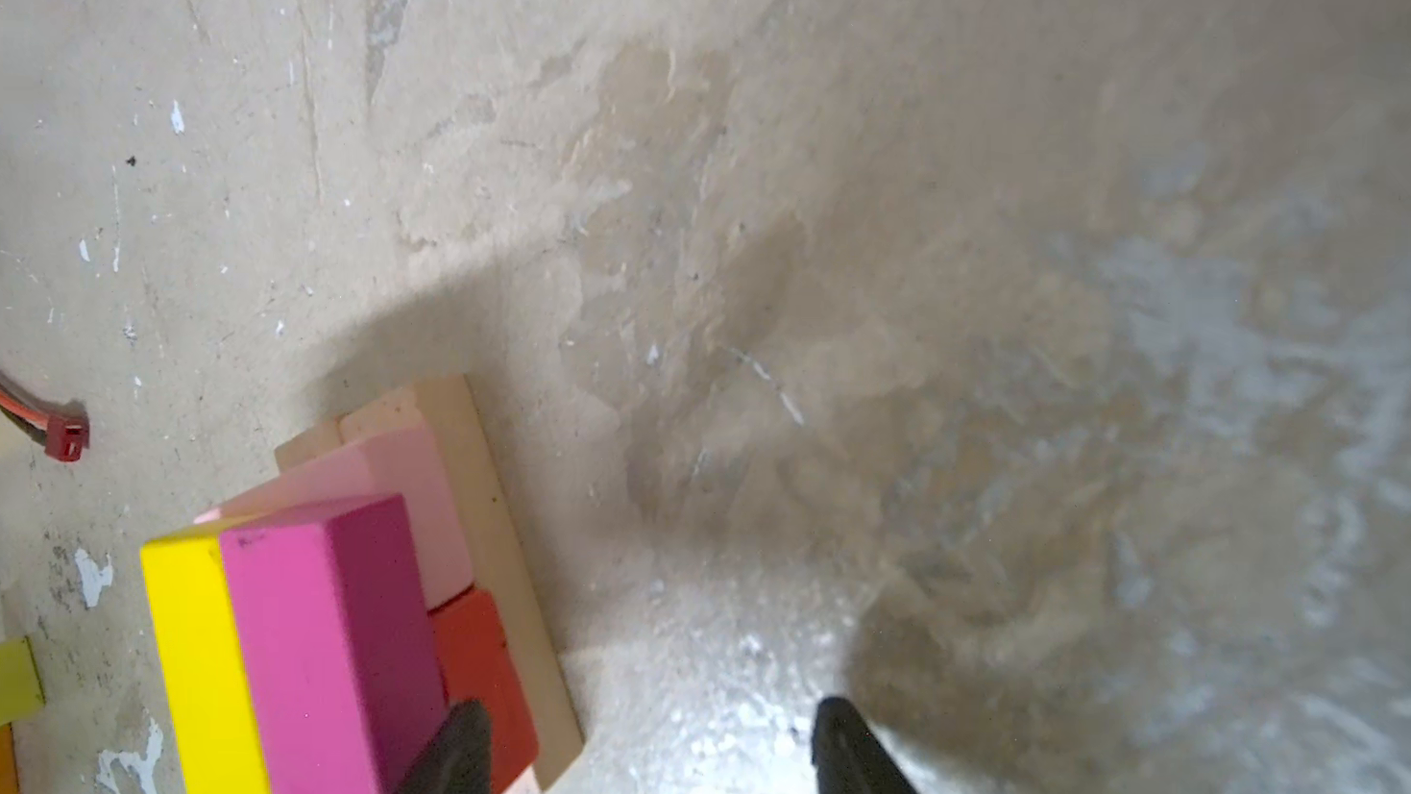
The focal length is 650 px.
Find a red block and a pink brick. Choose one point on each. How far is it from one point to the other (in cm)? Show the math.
Red block: pixel (466, 623), depth ≈ 11.3 cm
Pink brick: pixel (344, 679), depth ≈ 9.3 cm
Difference across the image ≈ 1.2 cm
Depth difference = 11.3 − 9.3 = 2.0 cm
Straight-line distance = √(difference across the image² + depth difference²) = √(1.2² + 2.0²) = 2.3 cm
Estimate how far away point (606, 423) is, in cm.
12.0
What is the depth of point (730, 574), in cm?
11.0
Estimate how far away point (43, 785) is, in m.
0.283
